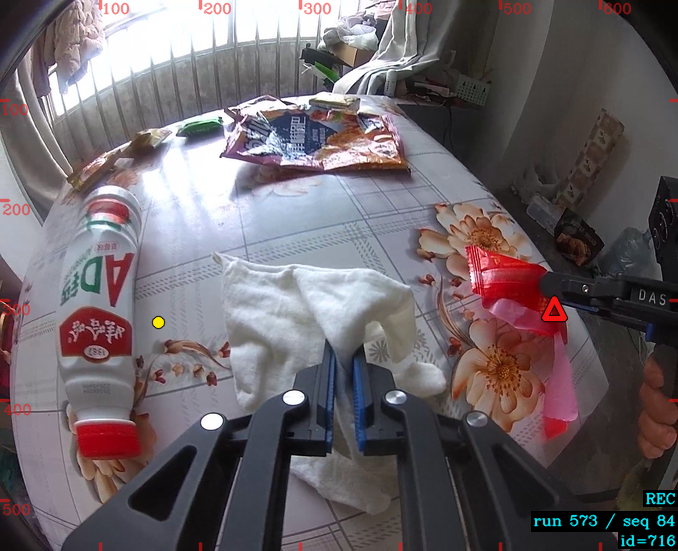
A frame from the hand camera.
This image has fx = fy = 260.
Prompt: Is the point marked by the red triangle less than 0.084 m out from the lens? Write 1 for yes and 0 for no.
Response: 0

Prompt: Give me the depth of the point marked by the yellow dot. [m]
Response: 0.145

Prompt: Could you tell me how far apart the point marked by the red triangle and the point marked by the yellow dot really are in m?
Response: 0.274

